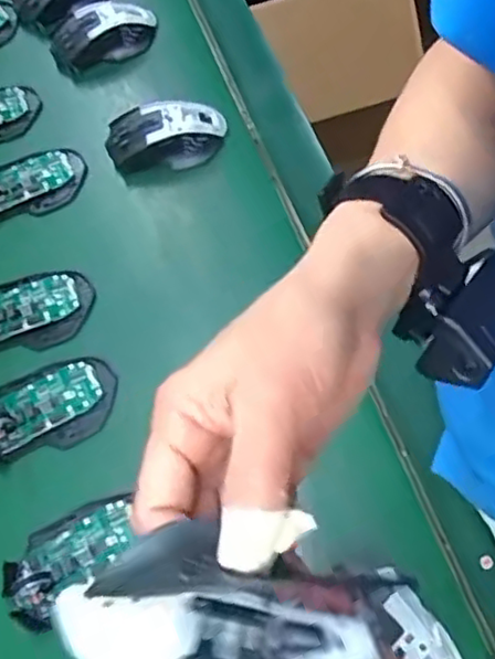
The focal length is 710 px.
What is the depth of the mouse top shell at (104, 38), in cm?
77.2
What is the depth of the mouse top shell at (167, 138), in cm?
69.9
